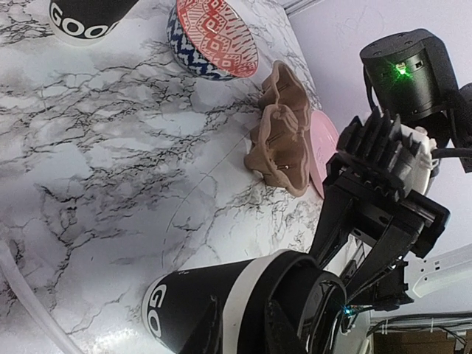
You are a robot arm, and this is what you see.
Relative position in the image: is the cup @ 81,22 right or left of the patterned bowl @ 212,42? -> Left
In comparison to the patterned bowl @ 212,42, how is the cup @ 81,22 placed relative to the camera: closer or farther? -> Closer
